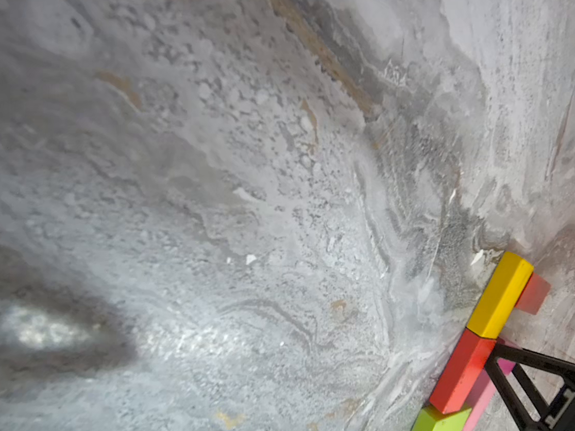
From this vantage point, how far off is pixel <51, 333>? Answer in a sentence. It's about 3.8 in away.
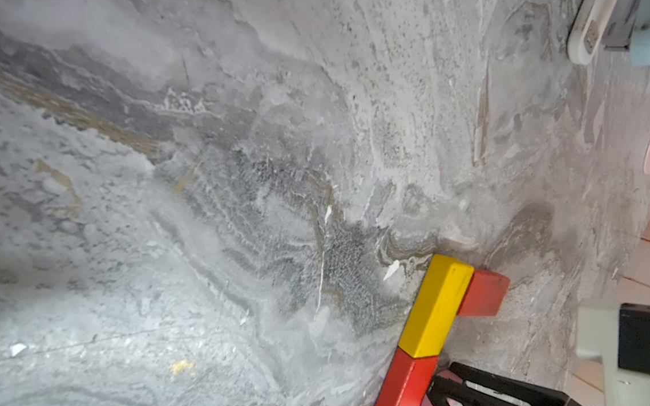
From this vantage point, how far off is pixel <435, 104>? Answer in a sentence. It's about 7.3 in away.
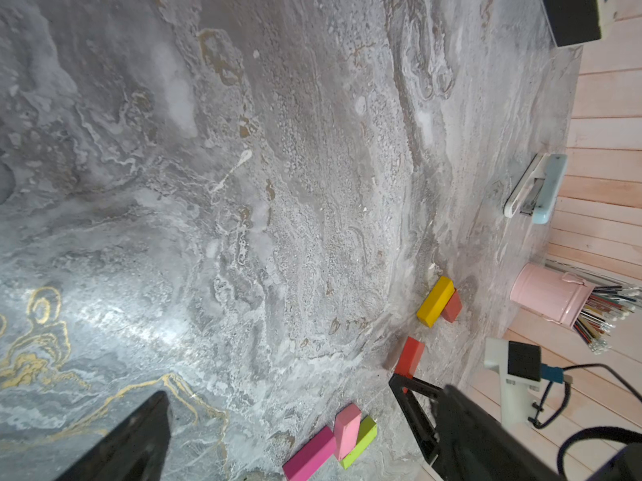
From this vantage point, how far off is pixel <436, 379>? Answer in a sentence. It's about 19.9 in away.
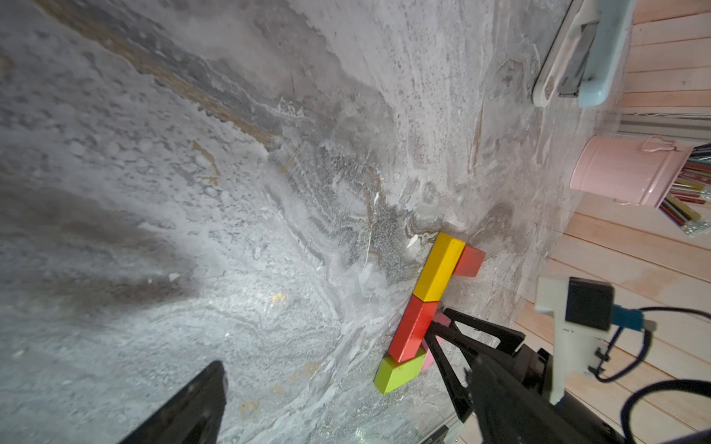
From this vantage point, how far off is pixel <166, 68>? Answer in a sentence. It's about 3.0 in away.
